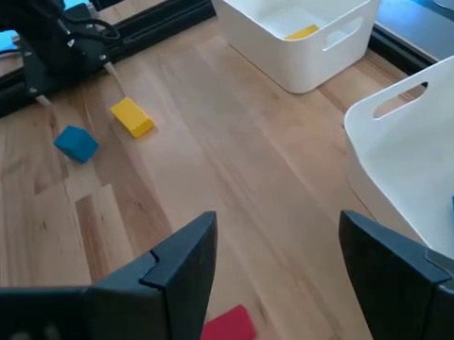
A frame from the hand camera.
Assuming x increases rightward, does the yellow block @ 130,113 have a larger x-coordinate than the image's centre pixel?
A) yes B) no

B)

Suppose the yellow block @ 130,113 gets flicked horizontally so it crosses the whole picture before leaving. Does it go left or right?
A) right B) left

A)

